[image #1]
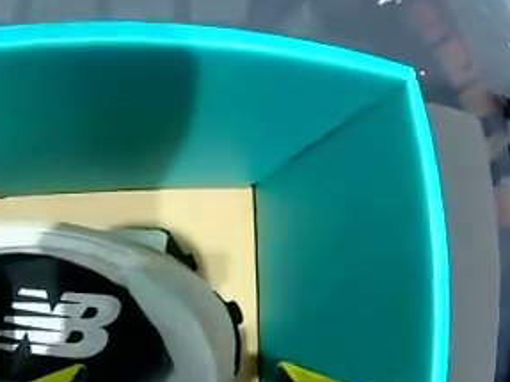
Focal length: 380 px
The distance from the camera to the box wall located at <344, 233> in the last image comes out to 14.1 centimeters.
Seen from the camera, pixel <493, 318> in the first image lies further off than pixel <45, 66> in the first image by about 23.8 centimeters.
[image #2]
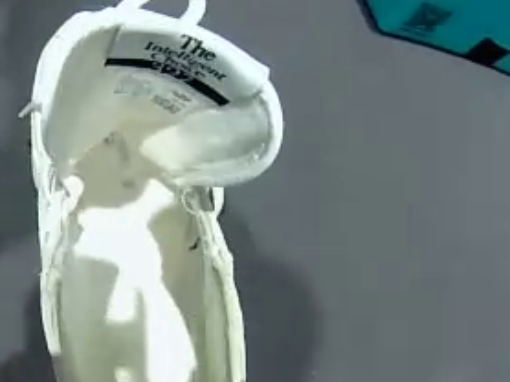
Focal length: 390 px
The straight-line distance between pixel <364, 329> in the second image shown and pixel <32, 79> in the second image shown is 29.6 centimeters.
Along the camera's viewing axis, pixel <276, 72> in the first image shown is 10.0 centimeters out.
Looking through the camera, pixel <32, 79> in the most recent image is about 23.8 centimeters away.
